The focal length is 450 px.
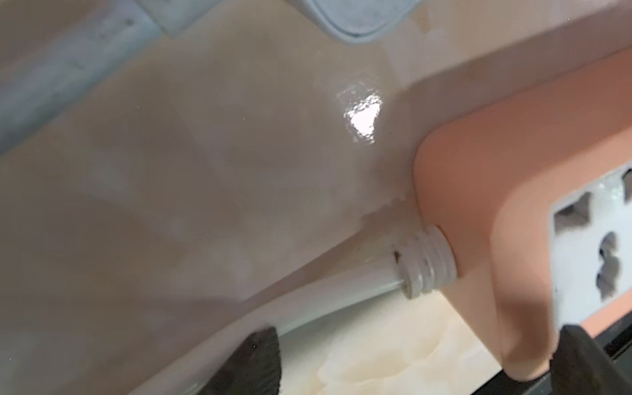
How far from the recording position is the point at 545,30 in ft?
0.324

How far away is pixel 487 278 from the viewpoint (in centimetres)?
8.2

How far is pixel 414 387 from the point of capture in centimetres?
13.2

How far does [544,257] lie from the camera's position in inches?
3.24

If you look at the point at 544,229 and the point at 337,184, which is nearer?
the point at 544,229

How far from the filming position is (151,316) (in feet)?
0.330

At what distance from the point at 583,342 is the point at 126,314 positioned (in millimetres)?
87

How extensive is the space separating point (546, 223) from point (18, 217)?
91 mm

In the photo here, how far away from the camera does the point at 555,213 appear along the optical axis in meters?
0.083

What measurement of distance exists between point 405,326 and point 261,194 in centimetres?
5.4

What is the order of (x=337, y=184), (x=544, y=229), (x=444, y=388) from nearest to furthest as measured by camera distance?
(x=544, y=229) → (x=337, y=184) → (x=444, y=388)

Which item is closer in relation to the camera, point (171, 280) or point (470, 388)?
point (171, 280)

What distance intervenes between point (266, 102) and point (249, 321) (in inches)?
1.72

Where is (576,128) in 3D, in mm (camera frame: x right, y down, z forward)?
(54, -13, 84)

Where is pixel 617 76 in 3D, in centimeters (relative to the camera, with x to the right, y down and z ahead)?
(7.5, -2.7, 9.6)

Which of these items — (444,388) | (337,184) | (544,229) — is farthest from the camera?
(444,388)

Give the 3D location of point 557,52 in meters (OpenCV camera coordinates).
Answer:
(0.062, -0.034, 0.102)

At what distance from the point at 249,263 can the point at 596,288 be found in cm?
7.4

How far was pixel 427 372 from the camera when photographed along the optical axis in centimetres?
13.1

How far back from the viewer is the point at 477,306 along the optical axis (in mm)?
90

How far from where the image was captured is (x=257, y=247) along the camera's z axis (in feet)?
0.332

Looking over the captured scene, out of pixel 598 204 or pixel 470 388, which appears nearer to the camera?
pixel 598 204

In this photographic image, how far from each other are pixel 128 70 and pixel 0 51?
1.6 centimetres
